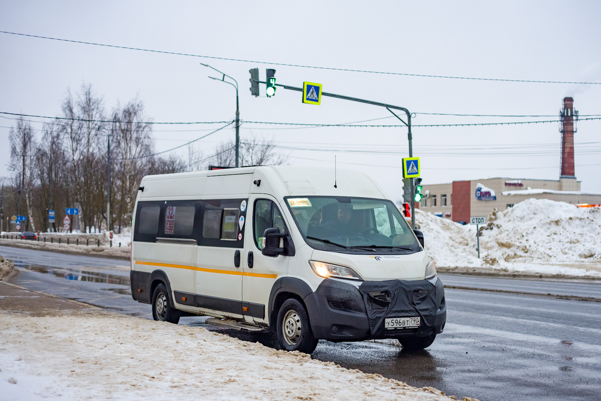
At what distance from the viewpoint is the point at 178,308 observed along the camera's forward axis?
10102mm

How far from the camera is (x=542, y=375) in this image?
660 centimetres

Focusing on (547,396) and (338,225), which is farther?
(338,225)

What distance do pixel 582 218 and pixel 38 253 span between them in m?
33.0

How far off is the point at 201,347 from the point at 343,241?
7.13ft

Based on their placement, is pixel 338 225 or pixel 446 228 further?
pixel 446 228

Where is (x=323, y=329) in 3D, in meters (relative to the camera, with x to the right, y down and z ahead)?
(0.27, 1.52, 7.16)

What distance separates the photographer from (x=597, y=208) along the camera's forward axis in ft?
109

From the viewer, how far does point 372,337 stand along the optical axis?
282 inches

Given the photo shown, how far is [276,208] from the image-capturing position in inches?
324

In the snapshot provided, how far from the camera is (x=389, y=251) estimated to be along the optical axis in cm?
773

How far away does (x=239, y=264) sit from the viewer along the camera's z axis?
8656 mm

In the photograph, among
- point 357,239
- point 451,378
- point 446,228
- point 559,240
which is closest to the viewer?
point 451,378

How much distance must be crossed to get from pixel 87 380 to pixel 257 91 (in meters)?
15.8

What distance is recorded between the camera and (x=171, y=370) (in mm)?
5773

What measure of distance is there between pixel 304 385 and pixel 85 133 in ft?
210

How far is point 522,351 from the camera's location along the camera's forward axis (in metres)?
7.97

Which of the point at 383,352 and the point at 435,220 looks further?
the point at 435,220

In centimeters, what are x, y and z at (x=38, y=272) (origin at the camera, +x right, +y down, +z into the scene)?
(-977, 270, 2259)

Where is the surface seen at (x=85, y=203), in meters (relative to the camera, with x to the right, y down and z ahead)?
(-22.02, 0.35, 62.19)

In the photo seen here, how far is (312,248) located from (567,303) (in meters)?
8.69

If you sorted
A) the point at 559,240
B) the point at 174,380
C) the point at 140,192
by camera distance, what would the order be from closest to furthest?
1. the point at 174,380
2. the point at 140,192
3. the point at 559,240

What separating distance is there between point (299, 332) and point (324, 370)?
57.4 inches
